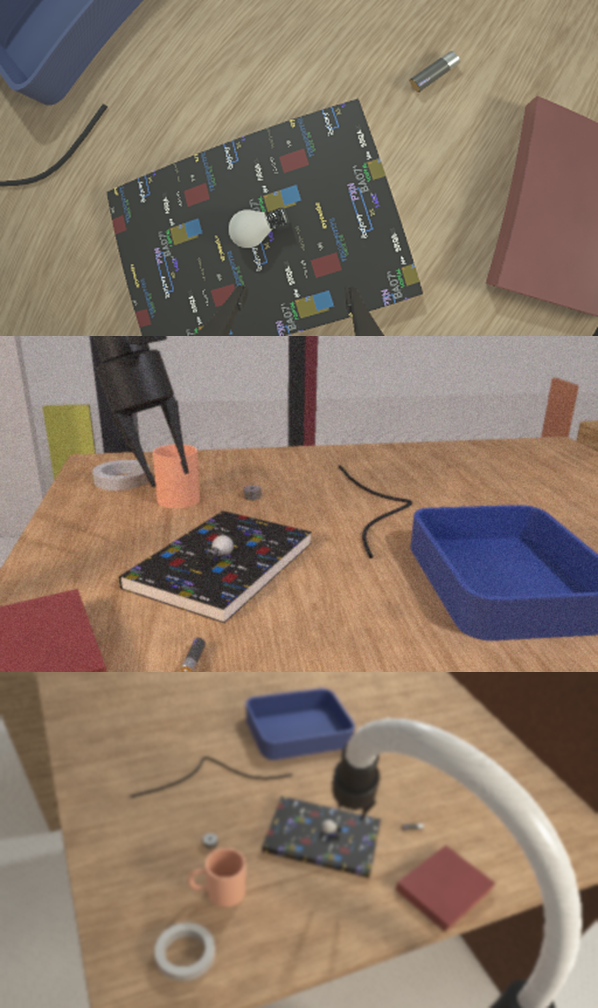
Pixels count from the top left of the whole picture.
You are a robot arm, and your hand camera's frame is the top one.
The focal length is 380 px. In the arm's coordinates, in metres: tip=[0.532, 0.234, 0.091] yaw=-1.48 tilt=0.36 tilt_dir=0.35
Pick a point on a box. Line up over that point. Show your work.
Box: pixel (572, 212)
Going straight down, the gripper lands at: (319, 273)
Error right in the picture ≈ 0.211 m
Error up in the picture ≈ 0.047 m
Picture right, in the arm's axes = (cos(yaw), sin(yaw)) = (cos(-1.48), sin(-1.48)) = (0.091, -0.996)
Picture up, in the arm's axes = (-sin(yaw), cos(yaw)) = (0.996, 0.091)
Move = error right · picture right + error up · picture up = 0.211 · (0.091, -0.996) + 0.047 · (0.996, 0.091) = (0.066, -0.206) m
Goal = tip + move = (0.532, 0.234) + (0.066, -0.206) = (0.598, 0.028) m
Distance to move = √(0.066² + (-0.206)²) = 0.216 m
Lined up to begin with (within 0.02 m)? 0.216 ≥ 0.02, so no
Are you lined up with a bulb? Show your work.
Bulb: pixel (255, 226)
Going straight down, the gripper lands at: (319, 273)
Error right in the picture ≈ -0.045 m
Error up in the picture ≈ 0.035 m
Picture right, in the arm's axes = (cos(yaw), sin(yaw)) = (cos(-1.48), sin(-1.48)) = (0.091, -0.996)
Picture up, in the arm's axes = (-sin(yaw), cos(yaw)) = (0.996, 0.091)
Move = error right · picture right + error up · picture up = -0.045 · (0.091, -0.996) + 0.035 · (0.996, 0.091) = (0.031, 0.048) m
Goal = tip + move = (0.532, 0.234) + (0.031, 0.048) = (0.563, 0.282) m
Distance to move = √(0.031² + 0.048²) = 0.057 m
Lined up (within 0.02 m)? 0.057 ≥ 0.02, so no
